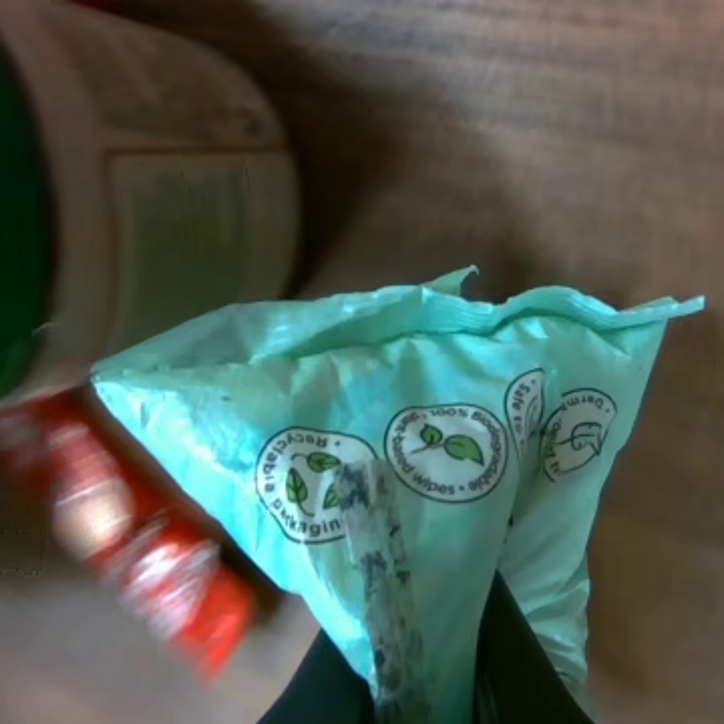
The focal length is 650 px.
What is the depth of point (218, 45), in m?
0.140
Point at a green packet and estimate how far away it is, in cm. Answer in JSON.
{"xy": [389, 425], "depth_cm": 7.7}
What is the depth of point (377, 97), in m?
0.127
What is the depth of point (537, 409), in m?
0.086
